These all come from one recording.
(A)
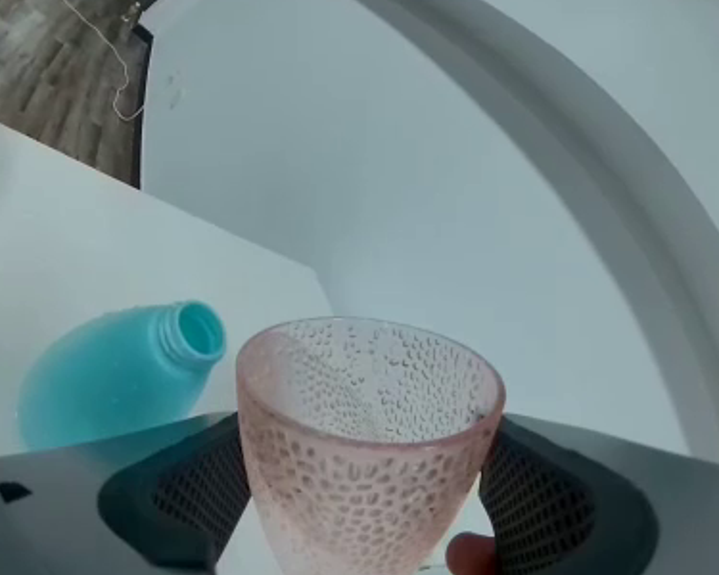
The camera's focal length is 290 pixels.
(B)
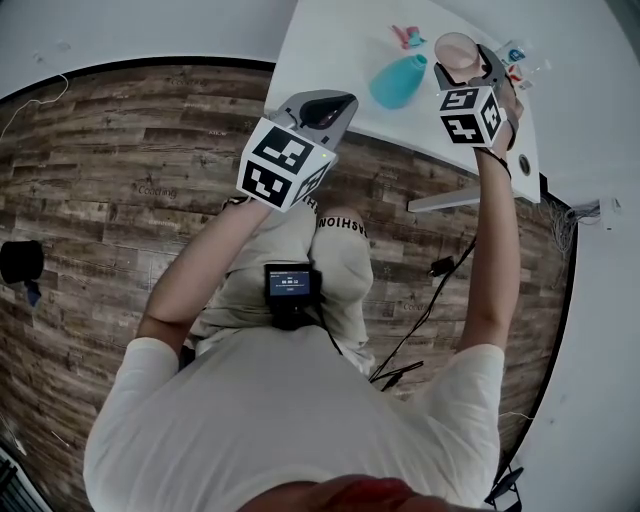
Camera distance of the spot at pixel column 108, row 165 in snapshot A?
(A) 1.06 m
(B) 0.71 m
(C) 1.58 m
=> A
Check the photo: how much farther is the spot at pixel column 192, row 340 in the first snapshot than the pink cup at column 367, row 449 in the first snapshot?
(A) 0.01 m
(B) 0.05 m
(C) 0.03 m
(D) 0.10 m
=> B
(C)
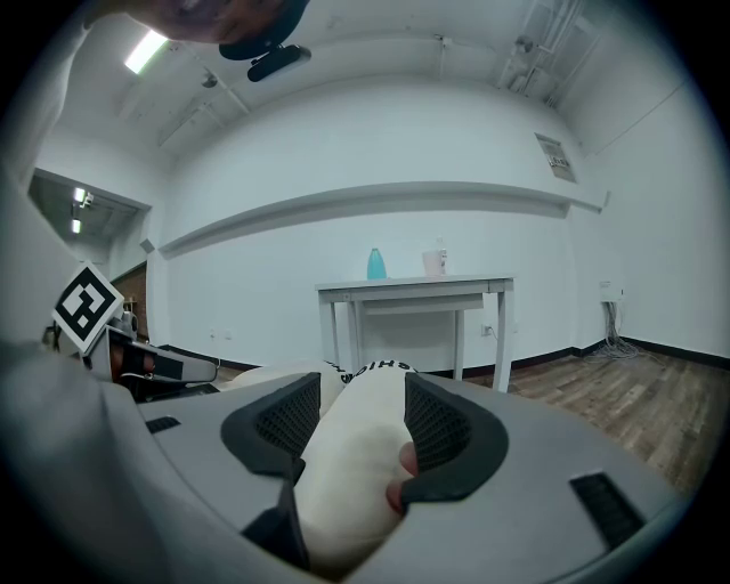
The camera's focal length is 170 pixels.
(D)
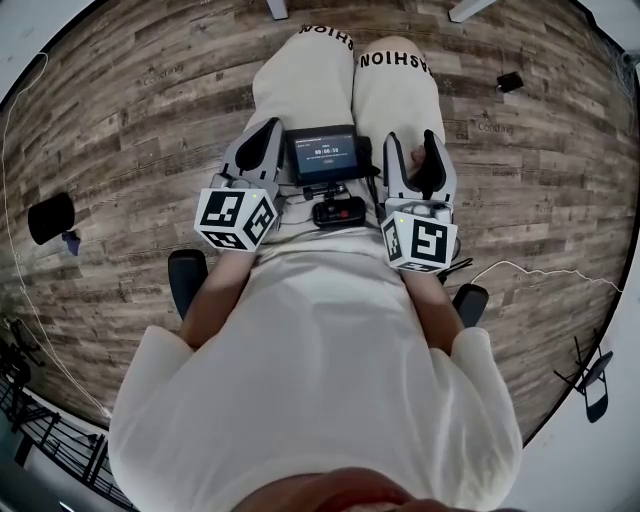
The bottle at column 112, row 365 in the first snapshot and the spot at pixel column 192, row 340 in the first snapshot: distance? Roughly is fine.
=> 0.04 m.
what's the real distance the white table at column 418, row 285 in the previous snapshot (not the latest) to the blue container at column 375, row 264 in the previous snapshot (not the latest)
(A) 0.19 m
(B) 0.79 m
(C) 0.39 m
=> A
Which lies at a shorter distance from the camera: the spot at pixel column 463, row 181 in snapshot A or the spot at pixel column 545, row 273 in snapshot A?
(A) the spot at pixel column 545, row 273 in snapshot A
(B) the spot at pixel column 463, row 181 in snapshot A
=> A
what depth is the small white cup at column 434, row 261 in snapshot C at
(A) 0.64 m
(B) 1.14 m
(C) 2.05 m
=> A
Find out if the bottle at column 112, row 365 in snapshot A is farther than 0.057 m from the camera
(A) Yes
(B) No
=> A
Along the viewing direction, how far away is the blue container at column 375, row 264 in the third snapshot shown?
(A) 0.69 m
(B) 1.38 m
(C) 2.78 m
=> A
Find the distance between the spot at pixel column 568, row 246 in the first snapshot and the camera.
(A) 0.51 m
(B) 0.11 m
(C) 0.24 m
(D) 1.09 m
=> A
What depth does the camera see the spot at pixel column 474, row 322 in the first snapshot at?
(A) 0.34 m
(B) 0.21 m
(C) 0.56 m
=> C
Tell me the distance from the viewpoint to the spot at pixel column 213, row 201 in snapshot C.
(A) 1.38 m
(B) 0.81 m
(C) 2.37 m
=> A
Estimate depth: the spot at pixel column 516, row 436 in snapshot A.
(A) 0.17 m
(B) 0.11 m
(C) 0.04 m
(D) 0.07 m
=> D
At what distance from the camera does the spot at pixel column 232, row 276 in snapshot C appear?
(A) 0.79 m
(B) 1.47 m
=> B
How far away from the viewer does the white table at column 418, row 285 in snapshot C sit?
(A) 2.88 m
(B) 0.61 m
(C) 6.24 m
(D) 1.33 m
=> B
